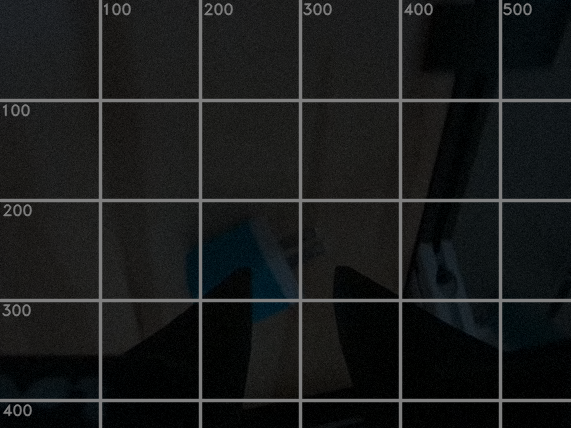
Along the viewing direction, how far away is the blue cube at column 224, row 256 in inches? 6.3
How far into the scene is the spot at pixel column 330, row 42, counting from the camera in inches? 5.8
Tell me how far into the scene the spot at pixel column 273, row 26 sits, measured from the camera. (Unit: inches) 5.4
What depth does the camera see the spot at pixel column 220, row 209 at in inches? 6.7
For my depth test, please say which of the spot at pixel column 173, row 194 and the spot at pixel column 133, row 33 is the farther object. spot at pixel column 173, row 194
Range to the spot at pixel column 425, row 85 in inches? 6.7
